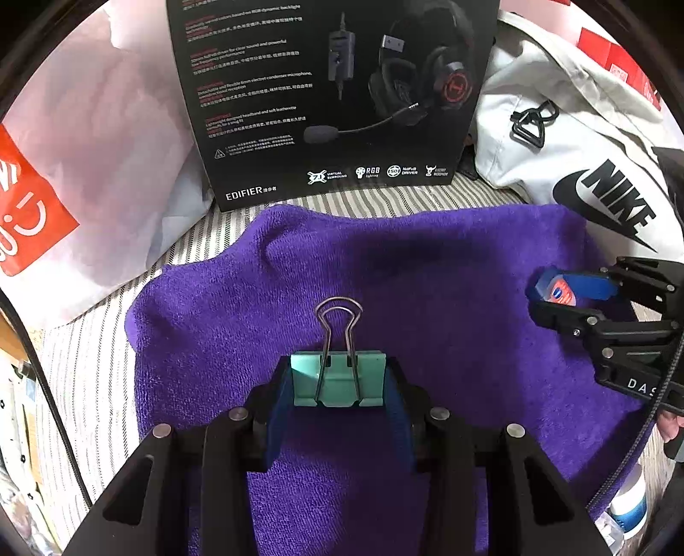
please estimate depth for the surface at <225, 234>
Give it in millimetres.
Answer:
179 millimetres.
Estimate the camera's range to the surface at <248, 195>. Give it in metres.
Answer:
0.18 metres.
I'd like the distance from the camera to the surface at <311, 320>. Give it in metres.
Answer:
0.14 metres.
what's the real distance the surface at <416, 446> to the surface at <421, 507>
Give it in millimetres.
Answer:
68 millimetres.
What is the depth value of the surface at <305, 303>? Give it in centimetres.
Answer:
14 centimetres.
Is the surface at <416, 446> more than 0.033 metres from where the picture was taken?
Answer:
Yes.
